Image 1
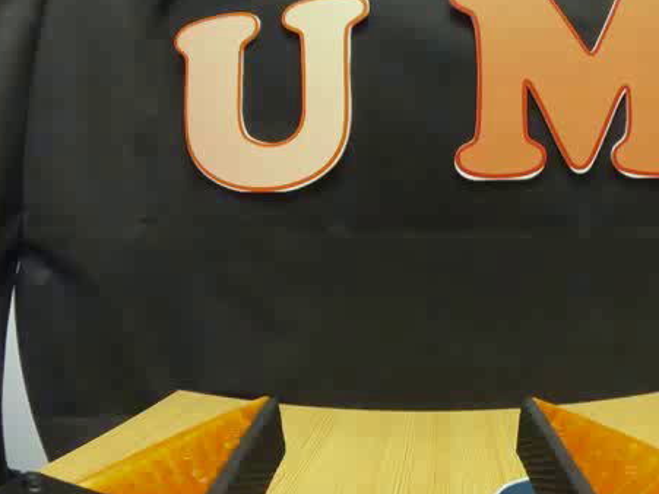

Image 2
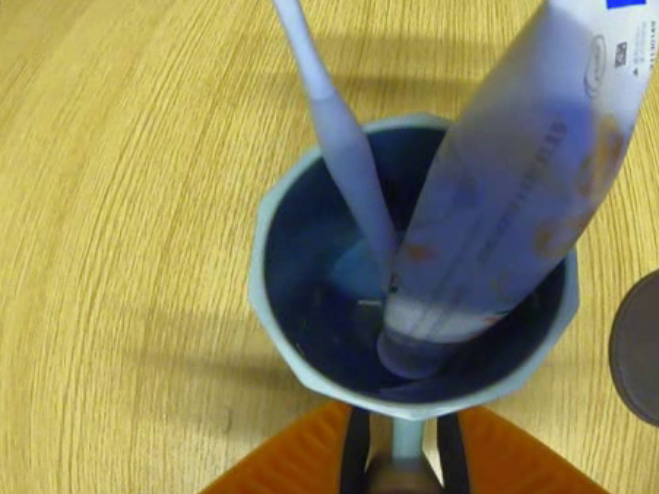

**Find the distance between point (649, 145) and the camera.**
233 mm

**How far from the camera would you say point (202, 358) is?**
221 mm

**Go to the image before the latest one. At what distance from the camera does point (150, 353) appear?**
800 mm

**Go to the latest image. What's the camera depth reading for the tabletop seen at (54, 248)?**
248 mm

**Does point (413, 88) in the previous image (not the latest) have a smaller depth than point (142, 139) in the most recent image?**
nope

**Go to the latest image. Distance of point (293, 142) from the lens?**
251 mm

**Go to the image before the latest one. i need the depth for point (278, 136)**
702 mm

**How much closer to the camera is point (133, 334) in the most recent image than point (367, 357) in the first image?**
498 mm

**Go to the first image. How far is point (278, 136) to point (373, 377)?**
457 mm

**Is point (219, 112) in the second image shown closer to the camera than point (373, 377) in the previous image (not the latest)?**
yep

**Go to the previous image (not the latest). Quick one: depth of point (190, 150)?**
734 mm

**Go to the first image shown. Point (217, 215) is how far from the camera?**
747 mm

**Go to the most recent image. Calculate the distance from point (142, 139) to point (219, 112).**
52 mm

